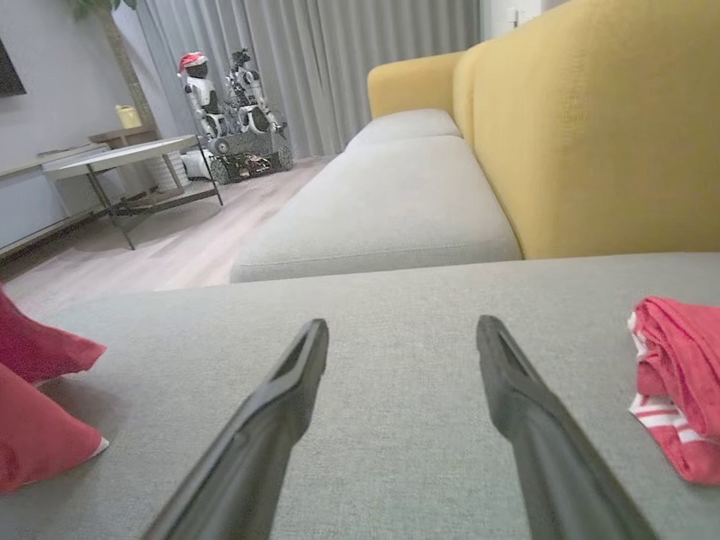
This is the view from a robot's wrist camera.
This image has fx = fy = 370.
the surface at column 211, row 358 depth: 0.38 m.
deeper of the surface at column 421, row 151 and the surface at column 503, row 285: The surface at column 421, row 151.
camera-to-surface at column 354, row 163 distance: 1.24 m.
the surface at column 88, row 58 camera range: 2.98 m.
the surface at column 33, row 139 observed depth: 2.55 m.
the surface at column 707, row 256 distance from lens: 0.41 m.
